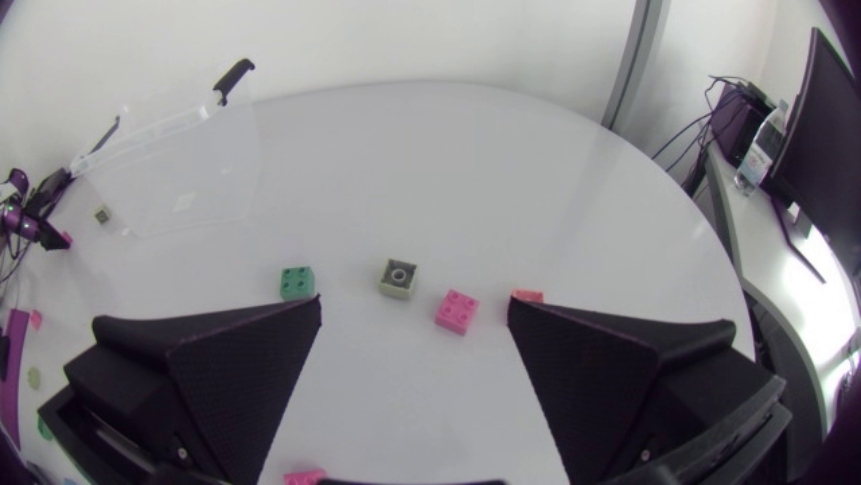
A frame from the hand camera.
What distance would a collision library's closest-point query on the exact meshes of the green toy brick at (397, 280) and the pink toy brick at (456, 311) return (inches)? 1.2
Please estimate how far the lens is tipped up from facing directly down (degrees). 38
